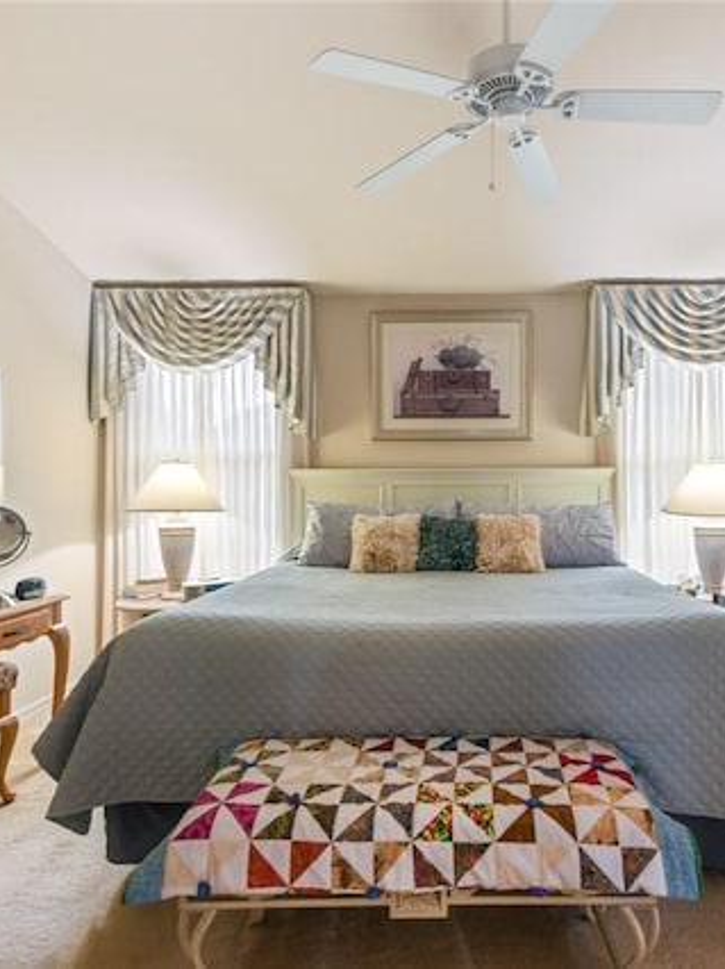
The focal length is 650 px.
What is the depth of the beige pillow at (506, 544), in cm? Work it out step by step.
Opposite edges: (476, 545), (542, 545)
Real span ≈ 33.3 cm
Apparent span = 542 - 476 = 66 px
Depth = focal length · real span / apparent span = 650 · 33.3 / 66 = 328.0 cm
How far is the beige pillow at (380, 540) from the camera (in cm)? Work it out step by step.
Opposite edges: (351, 543), (420, 543)
Real span ≈ 34.5 cm
Apparent span = 420 - 351 = 69 px
Depth = focal length · real span / apparent span = 650 · 34.5 / 69 = 325.0 cm
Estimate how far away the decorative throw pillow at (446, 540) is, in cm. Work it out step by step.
Opposite edges: (417, 544), (477, 544)
Real span ≈ 30.2 cm
Apparent span = 477 - 417 = 60 px
Depth = focal length · real span / apparent span = 650 · 30.2 / 60 = 327.2 cm
